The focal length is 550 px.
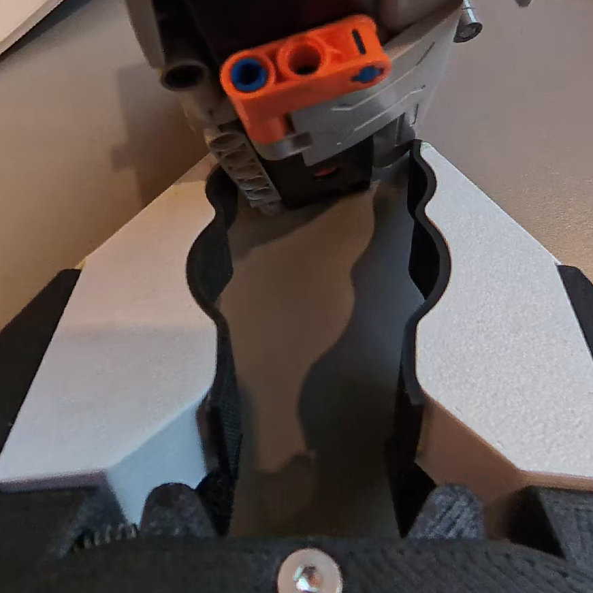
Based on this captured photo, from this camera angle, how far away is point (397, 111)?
98mm

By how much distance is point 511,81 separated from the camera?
14.6 cm

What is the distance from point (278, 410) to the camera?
0.146 m

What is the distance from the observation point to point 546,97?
0.144 meters

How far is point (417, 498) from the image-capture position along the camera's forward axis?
13.8 centimetres

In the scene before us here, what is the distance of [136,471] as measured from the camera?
7.0cm

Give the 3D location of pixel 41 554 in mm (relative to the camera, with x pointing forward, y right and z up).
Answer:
(63, -26, -25)

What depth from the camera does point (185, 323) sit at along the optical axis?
85 mm

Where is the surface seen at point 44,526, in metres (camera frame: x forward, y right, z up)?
(0.065, -0.026, -0.023)

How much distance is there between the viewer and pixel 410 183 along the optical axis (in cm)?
12.2

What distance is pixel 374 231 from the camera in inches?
5.79

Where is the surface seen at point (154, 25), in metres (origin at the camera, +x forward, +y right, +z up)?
(0.063, -0.017, 0.034)
